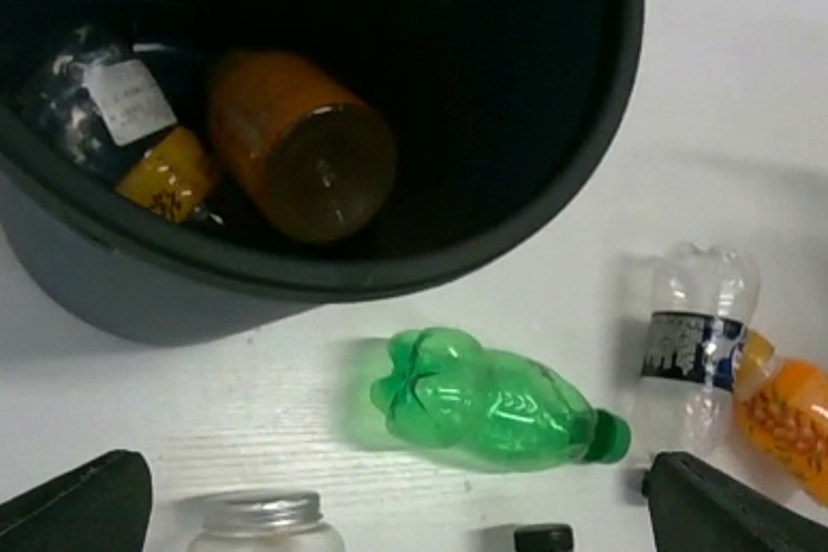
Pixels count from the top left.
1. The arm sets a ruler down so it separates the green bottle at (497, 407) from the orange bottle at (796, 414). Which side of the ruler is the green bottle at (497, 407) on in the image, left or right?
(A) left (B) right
A
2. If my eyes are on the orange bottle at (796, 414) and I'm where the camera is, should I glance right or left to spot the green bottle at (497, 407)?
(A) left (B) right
A
